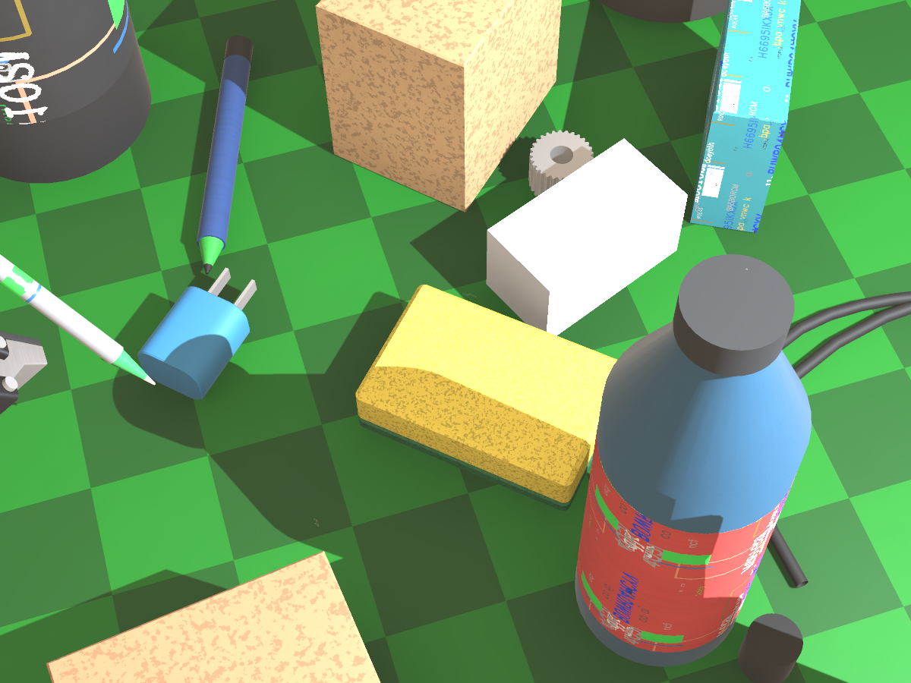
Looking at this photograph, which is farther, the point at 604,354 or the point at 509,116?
the point at 509,116

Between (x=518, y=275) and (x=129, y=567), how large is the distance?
187mm

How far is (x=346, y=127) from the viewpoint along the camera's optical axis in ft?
2.08

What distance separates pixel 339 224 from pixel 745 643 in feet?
0.81

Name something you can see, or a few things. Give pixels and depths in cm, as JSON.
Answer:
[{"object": "gear", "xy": [556, 158], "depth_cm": 64.2}, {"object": "sponge", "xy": [487, 395], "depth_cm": 56.2}]

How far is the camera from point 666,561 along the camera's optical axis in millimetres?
454

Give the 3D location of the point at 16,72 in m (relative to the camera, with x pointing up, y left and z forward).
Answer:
(0.108, 0.176, 0.590)

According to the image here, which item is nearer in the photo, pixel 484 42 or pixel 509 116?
pixel 484 42

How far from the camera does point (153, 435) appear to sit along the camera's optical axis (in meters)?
0.58

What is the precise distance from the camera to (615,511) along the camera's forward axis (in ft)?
1.48

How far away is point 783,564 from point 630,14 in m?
0.28

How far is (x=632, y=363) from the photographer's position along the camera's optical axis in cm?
42.4

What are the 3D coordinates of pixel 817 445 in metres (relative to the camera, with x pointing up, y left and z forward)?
(-0.041, -0.142, 0.577)

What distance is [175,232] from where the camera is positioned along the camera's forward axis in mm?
635

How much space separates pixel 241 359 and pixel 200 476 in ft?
0.18

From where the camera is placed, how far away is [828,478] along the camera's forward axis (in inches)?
22.43

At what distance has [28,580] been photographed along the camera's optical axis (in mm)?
551

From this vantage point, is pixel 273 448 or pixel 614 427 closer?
pixel 614 427
